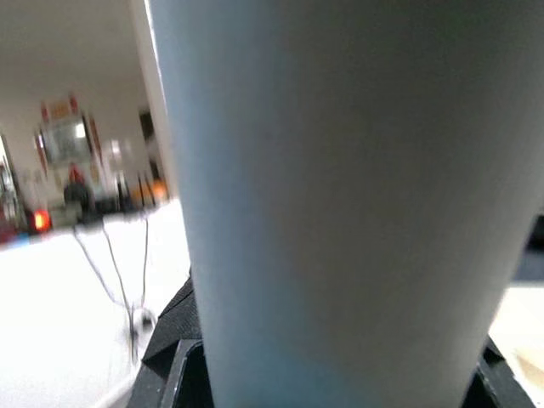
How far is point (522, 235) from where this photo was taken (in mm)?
49

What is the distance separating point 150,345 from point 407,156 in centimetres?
6.1

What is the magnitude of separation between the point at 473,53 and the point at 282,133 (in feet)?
0.072

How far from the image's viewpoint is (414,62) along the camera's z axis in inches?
1.41

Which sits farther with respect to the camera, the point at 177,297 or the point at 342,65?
the point at 177,297

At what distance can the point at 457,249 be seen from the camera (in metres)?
0.045

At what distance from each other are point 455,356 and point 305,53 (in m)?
0.052

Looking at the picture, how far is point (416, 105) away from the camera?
1.47 inches

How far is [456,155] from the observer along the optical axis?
40 mm

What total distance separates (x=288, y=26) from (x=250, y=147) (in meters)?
0.014

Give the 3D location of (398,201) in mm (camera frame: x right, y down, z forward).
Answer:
(15, 0, 42)

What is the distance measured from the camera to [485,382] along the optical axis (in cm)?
6.2

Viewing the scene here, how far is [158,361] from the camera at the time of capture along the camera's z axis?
67 mm

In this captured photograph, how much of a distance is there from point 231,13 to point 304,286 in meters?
0.036

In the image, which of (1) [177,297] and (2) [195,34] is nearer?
(2) [195,34]

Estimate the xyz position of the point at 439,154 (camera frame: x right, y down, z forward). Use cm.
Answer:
(2.0, -0.6, 3.9)

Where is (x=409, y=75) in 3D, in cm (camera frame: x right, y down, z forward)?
(1.5, -1.4, 3.6)

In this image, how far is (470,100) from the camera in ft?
0.123

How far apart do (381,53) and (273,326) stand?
0.040 metres

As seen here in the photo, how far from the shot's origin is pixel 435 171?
0.040 metres

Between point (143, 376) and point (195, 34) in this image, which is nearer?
point (195, 34)
